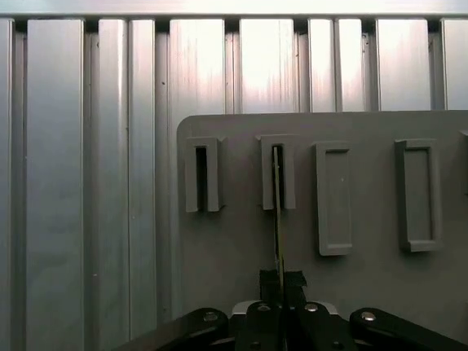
- longest side of the matching slotted holder: 4 cm
- camera range to the matching slotted holder: 16 cm
